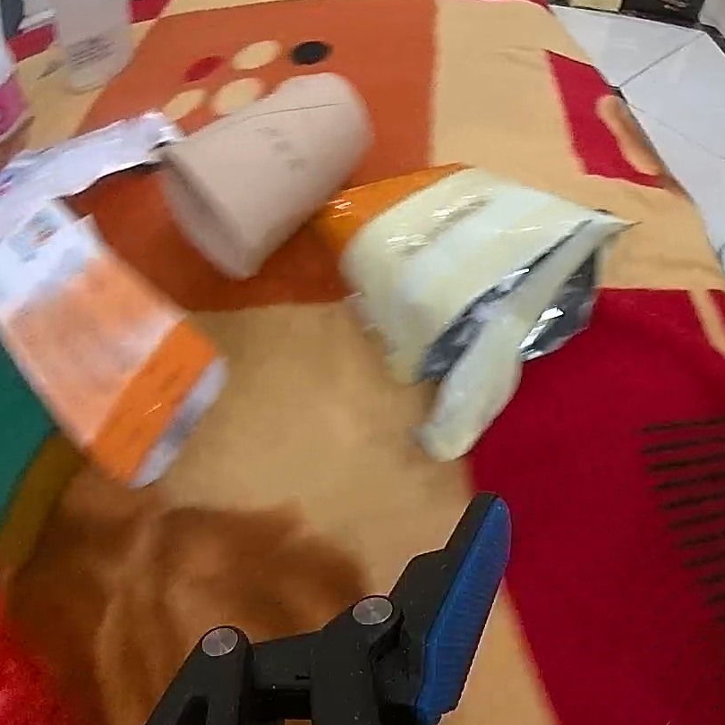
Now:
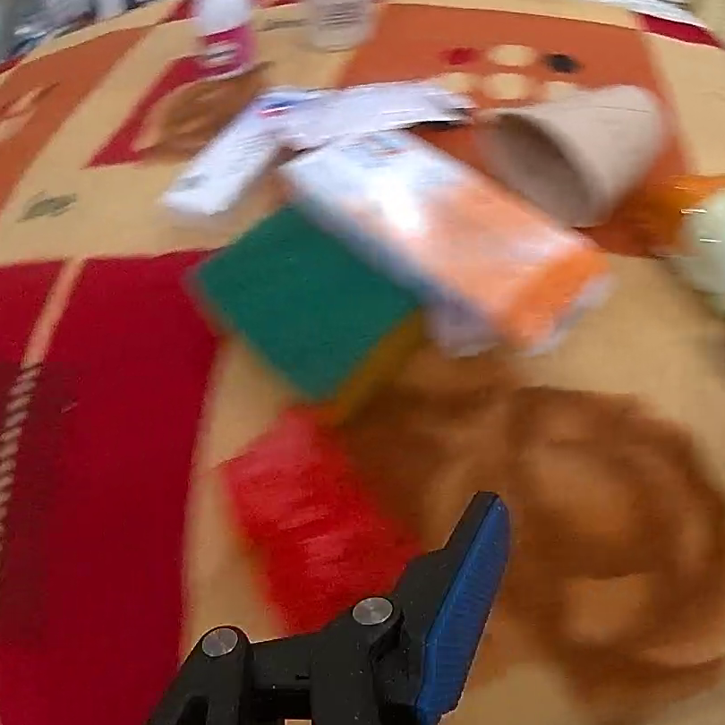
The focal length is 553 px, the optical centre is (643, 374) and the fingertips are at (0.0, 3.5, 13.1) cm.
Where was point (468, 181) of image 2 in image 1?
[101, 259]
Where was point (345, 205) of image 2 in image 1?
[0, 314]
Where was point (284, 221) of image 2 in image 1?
out of view
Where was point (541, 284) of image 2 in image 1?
[134, 394]
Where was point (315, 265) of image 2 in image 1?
out of view
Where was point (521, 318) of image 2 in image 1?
[109, 445]
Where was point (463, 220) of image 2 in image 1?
[77, 319]
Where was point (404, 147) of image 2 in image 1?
[60, 224]
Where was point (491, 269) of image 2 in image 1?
[90, 384]
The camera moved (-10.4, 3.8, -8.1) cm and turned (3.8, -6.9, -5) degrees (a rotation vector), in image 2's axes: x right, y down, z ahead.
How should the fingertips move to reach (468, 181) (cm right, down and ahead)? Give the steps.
Same point in image 1: (101, 259)
Lens distortion: too large to triangulate
Depth ≈ 23.2 cm
Right of the camera ≈ -7.9 cm
Down from the camera ≈ -8.8 cm
From the fingertips = (right, down, depth) - fingertips = (-7.9, -8.8, 23.2) - (0.0, 3.5, 13.1) = (-7.9, -12.3, 10.1) cm
Between the fingers? no
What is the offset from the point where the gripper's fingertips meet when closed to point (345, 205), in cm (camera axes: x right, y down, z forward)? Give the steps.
Same point in image 1: (0, 314)
Lens distortion: too large to triangulate
Depth ≈ 20.6 cm
Right of the camera ≈ -12.8 cm
Down from the camera ≈ -7.3 cm
From the fingertips = (right, down, depth) - fingertips = (-12.8, -7.3, 20.6) - (0.0, 3.5, 13.1) = (-12.8, -10.8, 7.5) cm
Between the fingers? no
